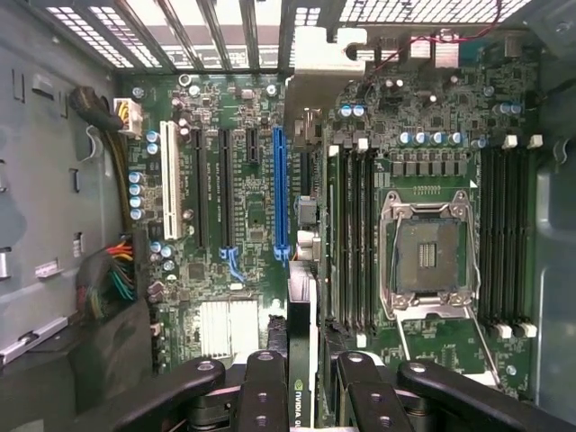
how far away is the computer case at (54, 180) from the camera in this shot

Close to 7.5in.

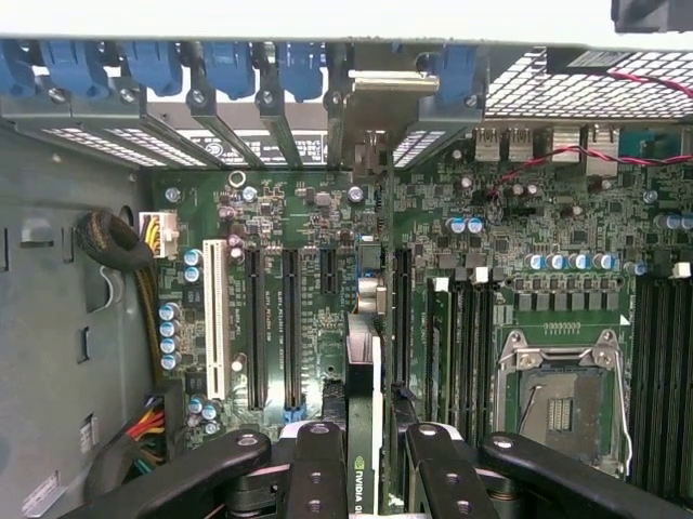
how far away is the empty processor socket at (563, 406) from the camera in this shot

Close to 9.9in.

